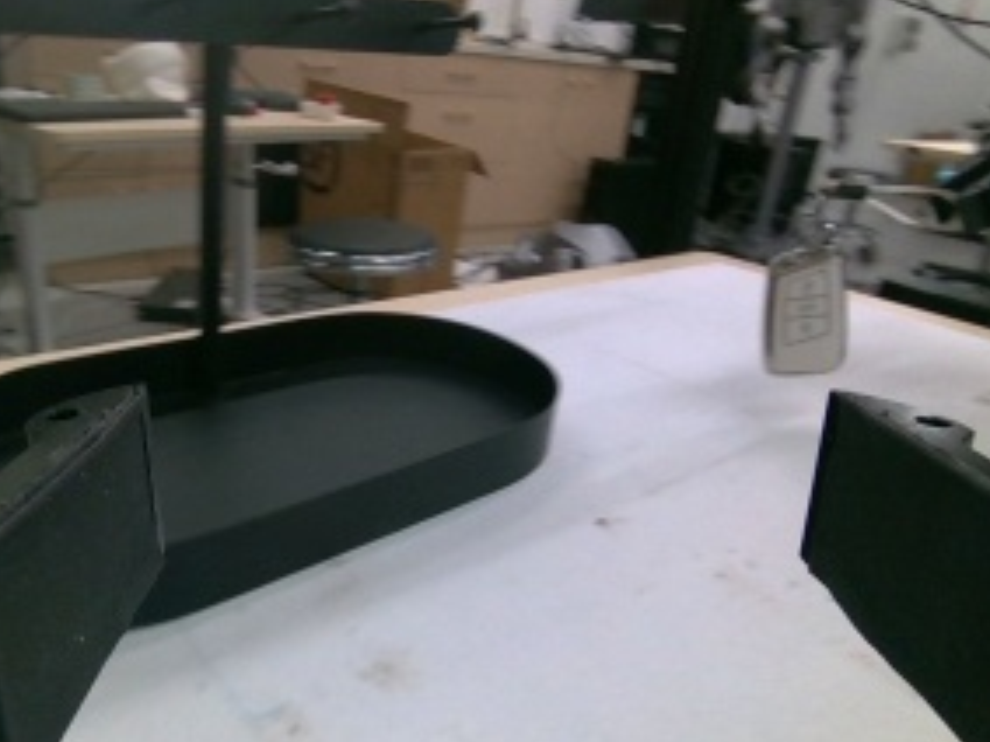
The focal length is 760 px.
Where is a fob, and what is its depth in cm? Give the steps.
Pixel: (806, 299)
Opposite edges: (806, 246), (806, 372)
Size in pixels = 372 - 246 = 126 px
True size ≈ 7.3 cm
Distance from the camera = focal length * true size / size in pixels = 760 * 7.3 / 126 = 44.0 cm
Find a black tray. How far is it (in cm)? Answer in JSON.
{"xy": [365, 418], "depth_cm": 38.8}
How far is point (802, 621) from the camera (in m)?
0.27
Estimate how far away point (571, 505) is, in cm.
33.1
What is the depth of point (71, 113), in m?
1.37
